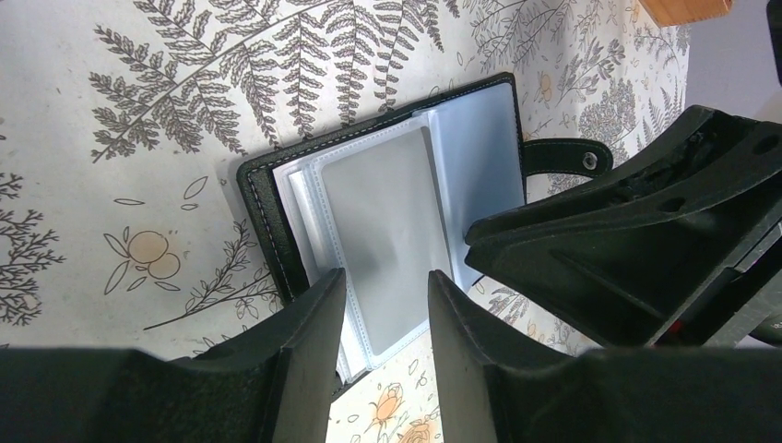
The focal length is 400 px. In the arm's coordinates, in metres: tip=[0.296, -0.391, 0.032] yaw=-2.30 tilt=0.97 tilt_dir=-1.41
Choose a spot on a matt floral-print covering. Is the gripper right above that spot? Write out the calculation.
Matt floral-print covering: at (159, 88)
Spot straight below the gripper: (365, 268)
Gap right in the picture ≈ -0.065 m
Gap up in the picture ≈ 0.062 m
Picture right, in the arm's axes = (cos(yaw), sin(yaw)) = (cos(-2.30), sin(-2.30)) = (-0.666, -0.746)
Picture up, in the arm's axes = (-sin(yaw), cos(yaw)) = (0.746, -0.666)
Move = gap right × picture right + gap up × picture up = -0.065 × (-0.666, -0.746) + 0.062 × (0.746, -0.666) = (0.090, 0.007) m
Target = tip + move = (0.296, -0.391) + (0.090, 0.007) = (0.386, -0.384) m
Length of the move = √(0.090² + 0.007²) = 0.090 m
Lined up (within 0.02 m)? 0.090 ≥ 0.02, so no
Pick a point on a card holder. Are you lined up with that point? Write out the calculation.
Card holder: at (367, 197)
Spot straight below the gripper: (365, 268)
Gap right in the picture ≈ 0.002 m
Gap up in the picture ≈ 0.027 m
Picture right, in the arm's axes = (cos(yaw), sin(yaw)) = (cos(-2.30), sin(-2.30)) = (-0.666, -0.746)
Picture up, in the arm's axes = (-sin(yaw), cos(yaw)) = (0.746, -0.666)
Move = gap right × picture right + gap up × picture up = 0.002 × (-0.666, -0.746) + 0.027 × (0.746, -0.666) = (0.019, -0.019) m
Target = tip + move = (0.296, -0.391) + (0.019, -0.019) = (0.315, -0.410) m
Length of the move = √(0.019² + (-0.019)²) = 0.027 m
Lined up (within 0.02 m)? 0.027 ≥ 0.02, so no
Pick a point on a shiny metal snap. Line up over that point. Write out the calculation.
Shiny metal snap: at (590, 159)
Spot straight below the gripper: (365, 268)
Gap right in the picture ≈ 0.132 m
Gap up in the picture ≈ 0.043 m
Picture right, in the arm's axes = (cos(yaw), sin(yaw)) = (cos(-2.30), sin(-2.30)) = (-0.666, -0.746)
Picture up, in the arm's axes = (-sin(yaw), cos(yaw)) = (0.746, -0.666)
Move = gap right × picture right + gap up × picture up = 0.132 × (-0.666, -0.746) + 0.043 × (0.746, -0.666) = (-0.056, -0.127) m
Target = tip + move = (0.296, -0.391) + (-0.056, -0.127) = (0.240, -0.518) m
Length of the move = √((-0.056)² + (-0.127)²) = 0.139 m
Already lined up (within 0.02 m)? 0.139 ≥ 0.02, so no
